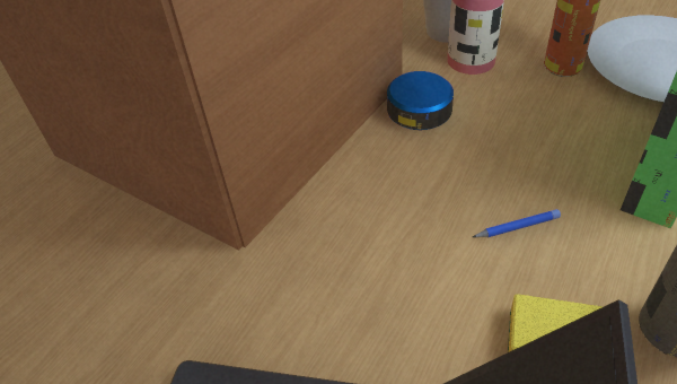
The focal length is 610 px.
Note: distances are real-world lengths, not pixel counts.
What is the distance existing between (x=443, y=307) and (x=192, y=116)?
292 mm

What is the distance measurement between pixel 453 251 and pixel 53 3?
0.43 meters

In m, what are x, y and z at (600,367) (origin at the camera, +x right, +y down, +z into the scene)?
(0.159, 0.106, 0.356)

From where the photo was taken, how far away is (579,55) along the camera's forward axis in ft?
2.62

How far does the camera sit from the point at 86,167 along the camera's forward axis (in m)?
0.75

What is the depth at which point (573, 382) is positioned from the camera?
369 mm

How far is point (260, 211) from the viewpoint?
2.150ft

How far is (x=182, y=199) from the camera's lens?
65.1cm

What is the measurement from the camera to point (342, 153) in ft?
2.46

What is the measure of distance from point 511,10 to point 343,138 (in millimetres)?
397

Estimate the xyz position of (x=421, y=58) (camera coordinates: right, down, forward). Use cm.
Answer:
(12.0, -19.2, 87.8)

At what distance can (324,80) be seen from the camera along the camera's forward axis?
2.190ft

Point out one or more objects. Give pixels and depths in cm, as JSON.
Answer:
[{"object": "bottle", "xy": [476, 14], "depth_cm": 77.8}]

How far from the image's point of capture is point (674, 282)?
0.48 m
